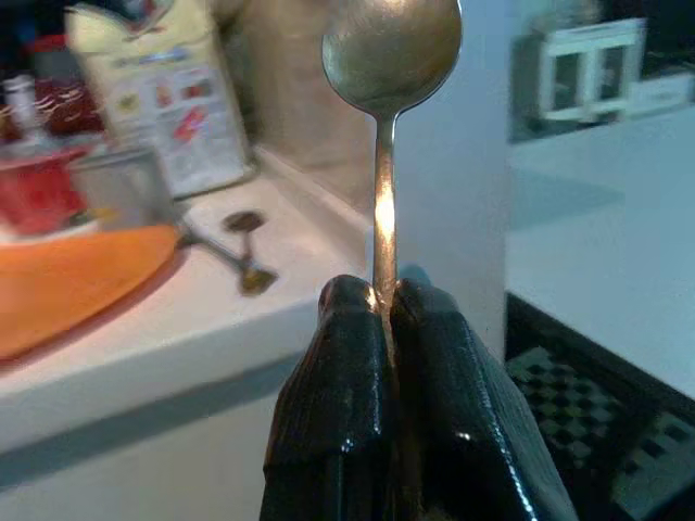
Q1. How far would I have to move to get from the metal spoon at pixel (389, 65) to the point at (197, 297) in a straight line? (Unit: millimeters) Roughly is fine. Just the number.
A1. 219

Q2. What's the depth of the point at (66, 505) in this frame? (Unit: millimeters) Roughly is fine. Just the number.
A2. 271

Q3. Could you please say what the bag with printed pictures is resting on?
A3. The printed bag is on the pale countertop.

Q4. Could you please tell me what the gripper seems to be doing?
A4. Holding up a spoon

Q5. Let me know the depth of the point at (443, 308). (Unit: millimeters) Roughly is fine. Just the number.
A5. 77

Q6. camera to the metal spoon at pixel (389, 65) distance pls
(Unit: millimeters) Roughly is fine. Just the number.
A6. 118

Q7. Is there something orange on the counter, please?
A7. Yes, there is

